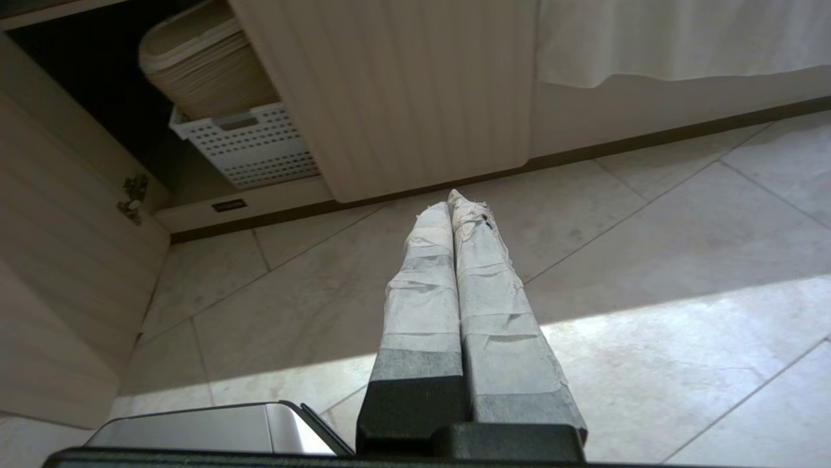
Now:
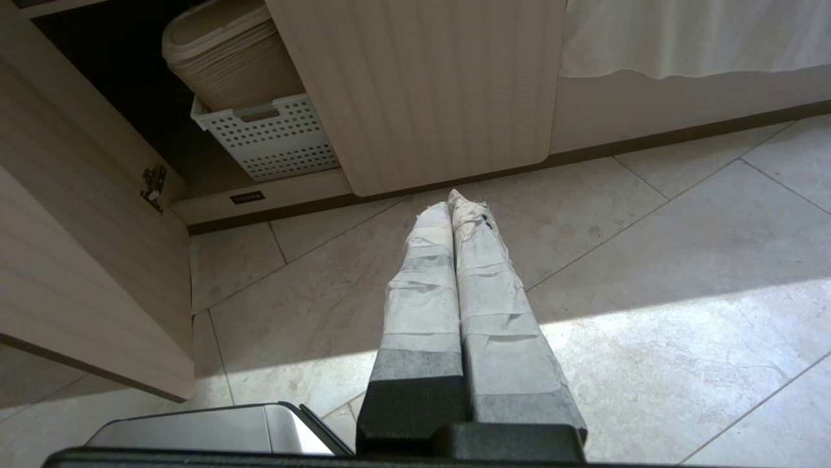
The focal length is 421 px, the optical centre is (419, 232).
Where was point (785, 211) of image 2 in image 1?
[763, 212]
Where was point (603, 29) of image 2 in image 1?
[576, 34]
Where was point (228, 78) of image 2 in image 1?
[205, 87]
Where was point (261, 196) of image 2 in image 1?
[243, 204]
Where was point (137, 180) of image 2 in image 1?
[116, 190]
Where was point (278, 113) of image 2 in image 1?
[256, 121]
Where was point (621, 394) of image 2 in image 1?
[599, 398]
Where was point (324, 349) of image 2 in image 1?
[306, 356]
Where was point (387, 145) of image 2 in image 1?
[366, 151]
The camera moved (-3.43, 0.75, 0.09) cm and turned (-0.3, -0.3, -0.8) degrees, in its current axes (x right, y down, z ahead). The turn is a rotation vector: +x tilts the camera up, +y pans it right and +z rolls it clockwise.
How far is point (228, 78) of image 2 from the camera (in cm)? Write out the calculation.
Same point in image 1: (205, 87)
Lens distortion: small
Corrected for the turn = (205, 87) rotated by (0.3, 0.3, 0.8) degrees = (209, 82)
Shift in x = 209 - 228 = -19 px
Pixels from centre = 209 - 419 = -210 px
Depth = (focal length * move right - pixels from centre * move ahead) / shift = (421 * (-3.43) - (-210) * 0.09) / (-19) = (-1444.03 - (-18.9)) / (-19) = -1425.13 / (-19) = 75.0 cm
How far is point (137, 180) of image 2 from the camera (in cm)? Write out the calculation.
Same point in image 1: (116, 190)
Lens distortion: small
Corrected for the turn = (116, 190) rotated by (0.3, 0.3, 0.8) degrees = (120, 184)
Shift in x = 120 - 137 = -17 px
Pixels from centre = 120 - 419 = -299 px
Depth = (focal length * move right - pixels from centre * move ahead) / shift = (421 * (-3.43) - (-299) * 0.09) / (-17) = (-1444.03 - (-26.91)) / (-17) = -1417.12 / (-17) = 83.4 cm
